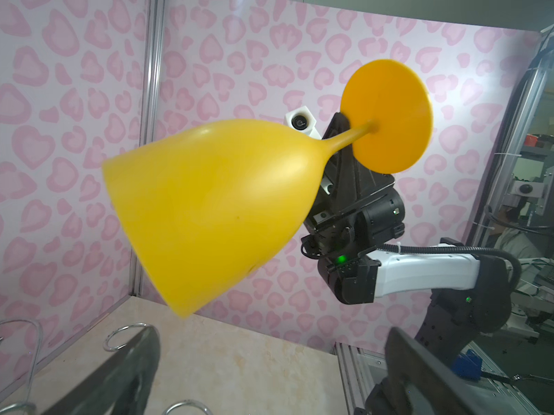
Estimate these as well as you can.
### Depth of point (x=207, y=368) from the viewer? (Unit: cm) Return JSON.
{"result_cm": 59.1}

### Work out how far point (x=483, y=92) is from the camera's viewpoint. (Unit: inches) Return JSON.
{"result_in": 25.4}

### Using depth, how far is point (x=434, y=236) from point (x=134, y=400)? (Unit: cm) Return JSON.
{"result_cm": 82.2}

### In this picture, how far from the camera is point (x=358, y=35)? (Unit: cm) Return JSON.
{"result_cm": 66.0}

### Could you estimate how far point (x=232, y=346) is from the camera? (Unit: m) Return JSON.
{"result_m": 0.679}

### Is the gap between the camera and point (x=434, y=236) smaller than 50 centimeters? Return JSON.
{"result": false}

